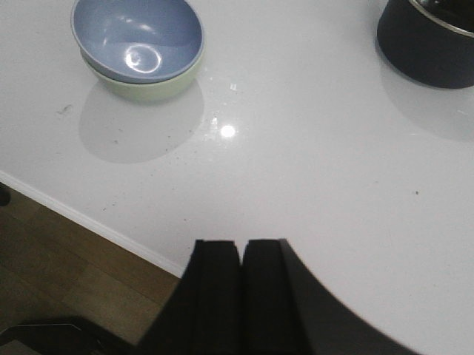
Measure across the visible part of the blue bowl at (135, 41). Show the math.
Physical size ≈ 12.9 cm
Opposite edges: (77, 41), (203, 41)
Size in pixels = 203 - 77 = 126 px
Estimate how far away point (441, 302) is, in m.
0.346
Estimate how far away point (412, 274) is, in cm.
35.6
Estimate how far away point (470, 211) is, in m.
0.393
